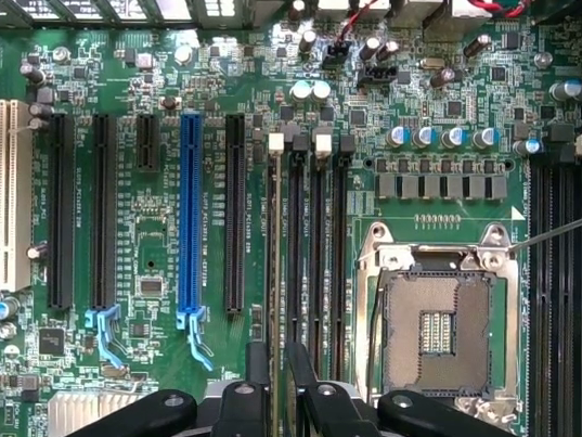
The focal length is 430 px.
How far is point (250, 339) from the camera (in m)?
0.20
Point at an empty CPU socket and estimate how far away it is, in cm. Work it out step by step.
Position in the image: (437, 326)
Edge pixels: (386, 331), (487, 334)
Size in pixels = sqrt((487 - 386)^2 + (334 - 331)^2) = 101 px
True size: about 4.8 cm
Distance = focal length * true size / size in pixels = 430 * 4.8 / 101 = 20.4 cm
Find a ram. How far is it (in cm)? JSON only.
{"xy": [276, 245], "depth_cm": 20.0}
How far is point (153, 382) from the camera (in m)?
0.20
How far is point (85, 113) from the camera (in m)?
0.20
